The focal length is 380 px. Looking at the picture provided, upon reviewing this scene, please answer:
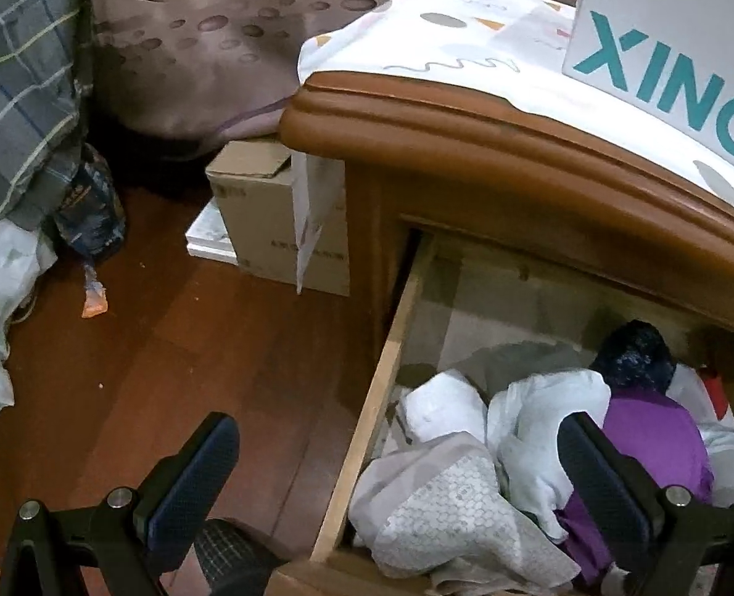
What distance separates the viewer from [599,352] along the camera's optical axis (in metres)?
0.294

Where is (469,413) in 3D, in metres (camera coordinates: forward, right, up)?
(0.240, 0.068, -0.077)

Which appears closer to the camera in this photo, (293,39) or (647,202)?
(647,202)

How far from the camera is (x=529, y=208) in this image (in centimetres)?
16.9

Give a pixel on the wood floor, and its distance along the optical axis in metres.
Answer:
(154,355), 0.590 metres

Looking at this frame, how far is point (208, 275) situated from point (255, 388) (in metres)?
0.256

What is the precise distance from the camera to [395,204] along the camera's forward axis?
201 millimetres

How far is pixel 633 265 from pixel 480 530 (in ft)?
0.517

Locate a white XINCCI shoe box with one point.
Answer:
(728, 66)

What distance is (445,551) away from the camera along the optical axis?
0.148m

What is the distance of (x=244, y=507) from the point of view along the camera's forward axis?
1.510ft

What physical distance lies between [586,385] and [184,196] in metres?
0.906

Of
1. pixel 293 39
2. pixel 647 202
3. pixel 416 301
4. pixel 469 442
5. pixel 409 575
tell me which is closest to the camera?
pixel 647 202

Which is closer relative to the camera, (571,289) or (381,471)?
(381,471)

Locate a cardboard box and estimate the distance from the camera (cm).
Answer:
(271, 220), 54.4 cm

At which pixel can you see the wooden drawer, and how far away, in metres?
[376, 392], 0.225 metres

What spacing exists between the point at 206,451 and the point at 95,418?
2.097 feet

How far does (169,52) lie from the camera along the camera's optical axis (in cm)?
48.3

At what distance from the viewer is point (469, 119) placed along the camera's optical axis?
0.126 m

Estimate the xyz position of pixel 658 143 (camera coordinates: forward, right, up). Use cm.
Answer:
(12.3, 12.9, 7.2)

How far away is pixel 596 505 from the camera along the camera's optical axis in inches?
2.87
